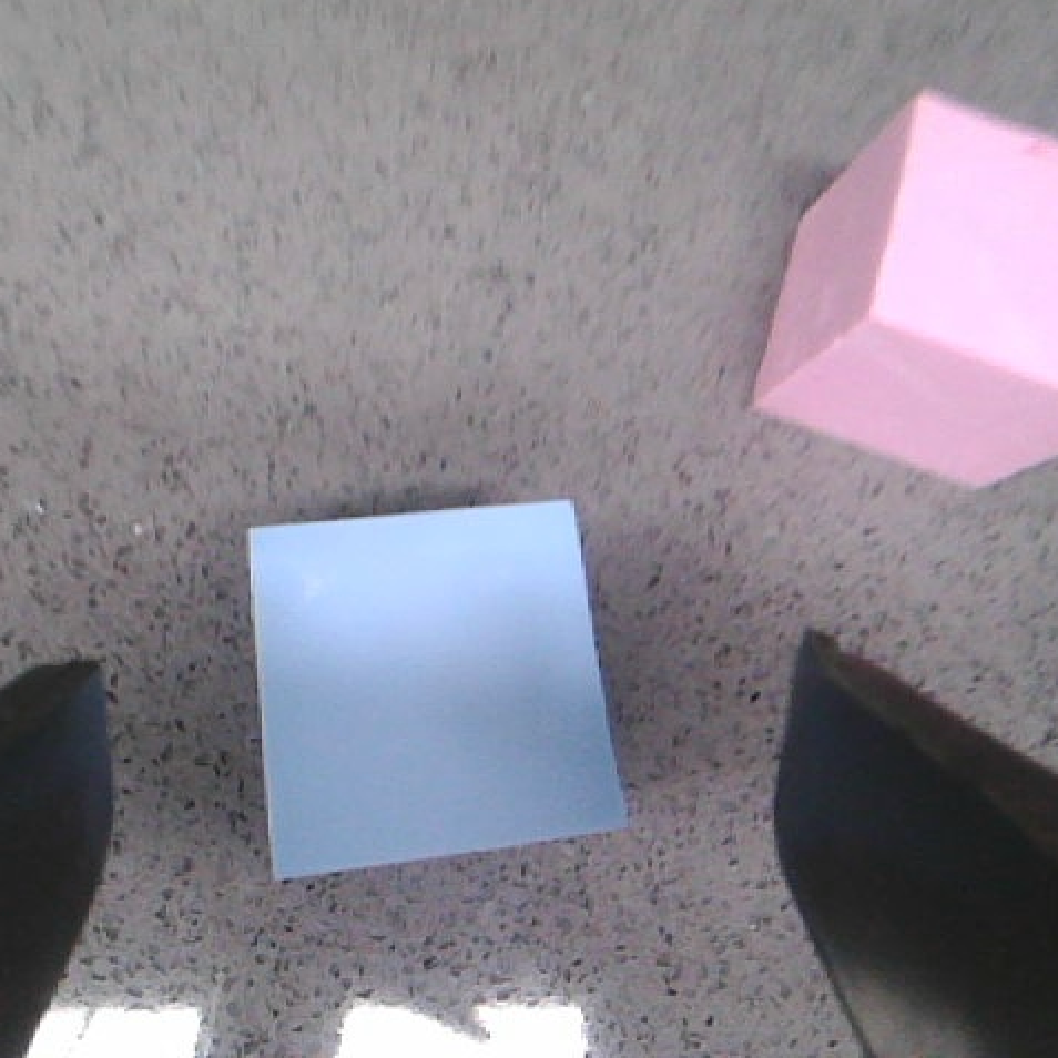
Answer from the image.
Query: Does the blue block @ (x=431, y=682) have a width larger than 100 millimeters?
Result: No.
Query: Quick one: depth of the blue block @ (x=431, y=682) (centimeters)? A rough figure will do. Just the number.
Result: 19
